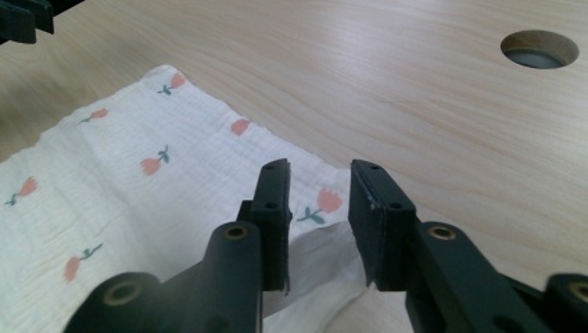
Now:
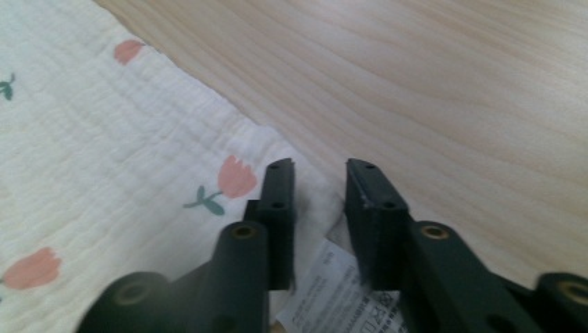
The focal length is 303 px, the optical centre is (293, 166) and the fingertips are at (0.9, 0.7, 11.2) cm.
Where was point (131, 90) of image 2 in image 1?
[246, 152]
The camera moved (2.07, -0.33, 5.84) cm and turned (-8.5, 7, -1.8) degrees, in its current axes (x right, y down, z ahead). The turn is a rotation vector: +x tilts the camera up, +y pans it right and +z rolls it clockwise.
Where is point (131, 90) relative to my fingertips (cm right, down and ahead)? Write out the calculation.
Same point in image 1: (246, 152)
Lens distortion: small
Without the rotation = (246, 152) rotated by (8.5, -7, 1.8) degrees = (207, 103)
Shift in x = 207 - 131 = 76 px
Pixels from centre = 207 - 293 = -86 px
Depth = (focal length * move right - pixels from centre * move ahead) / shift = (303 * 2.07 - (-86) * 5.84) / 76 = (627.21 - (-502.24)) / 76 = 1129.45 / 76 = 14.9 cm
Right of the camera = (x - centre x) * depth / focal length = (131 - 293) * 14.9 / 303 = -8.0 cm
Down from the camera = (y - centre y) * depth / focal length = (90 - 166) * 14.9 / 303 = -3.7 cm
Offset = (right, down, depth) - fingertips = (-8.0, -3.7, 14.9) - (0.9, 0.7, 11.2) = (-8.9, -4.4, 3.7) cm
Between the fingers? no
